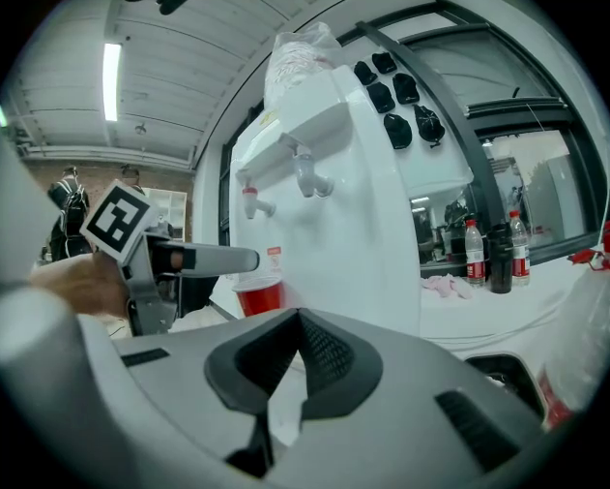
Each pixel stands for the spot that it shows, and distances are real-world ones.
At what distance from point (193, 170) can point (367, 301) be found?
3.89 metres

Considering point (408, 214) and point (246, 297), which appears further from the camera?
point (246, 297)

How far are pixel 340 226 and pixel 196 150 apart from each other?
3612 mm

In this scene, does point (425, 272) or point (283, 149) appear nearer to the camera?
point (283, 149)

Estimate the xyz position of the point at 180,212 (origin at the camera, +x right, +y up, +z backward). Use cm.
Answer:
(-239.2, 59.9, -225.1)

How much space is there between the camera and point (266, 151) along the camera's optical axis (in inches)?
8.46

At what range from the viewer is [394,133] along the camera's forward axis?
0.57m

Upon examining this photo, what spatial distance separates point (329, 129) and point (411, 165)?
2.304ft

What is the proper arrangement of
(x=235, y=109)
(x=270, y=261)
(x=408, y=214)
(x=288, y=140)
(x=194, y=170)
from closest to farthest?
1. (x=408, y=214)
2. (x=288, y=140)
3. (x=270, y=261)
4. (x=235, y=109)
5. (x=194, y=170)

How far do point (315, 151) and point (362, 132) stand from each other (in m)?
0.08

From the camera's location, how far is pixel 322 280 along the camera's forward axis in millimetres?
192

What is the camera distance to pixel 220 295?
4.186ft

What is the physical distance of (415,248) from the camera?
10.7cm

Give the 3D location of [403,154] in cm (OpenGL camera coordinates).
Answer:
(52.0, 46.7, -60.6)

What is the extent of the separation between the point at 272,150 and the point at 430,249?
0.83 metres

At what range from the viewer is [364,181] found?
15.6 cm

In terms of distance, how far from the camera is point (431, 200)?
1.887ft

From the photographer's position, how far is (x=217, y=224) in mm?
2020

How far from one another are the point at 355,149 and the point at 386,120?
2.703 feet

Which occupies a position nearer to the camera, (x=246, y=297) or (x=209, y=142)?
(x=246, y=297)

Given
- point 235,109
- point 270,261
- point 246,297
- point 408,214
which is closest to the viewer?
point 408,214

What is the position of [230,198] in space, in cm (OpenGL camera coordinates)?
(-15.8, 9.8, -28.2)

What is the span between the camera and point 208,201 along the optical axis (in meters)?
1.92
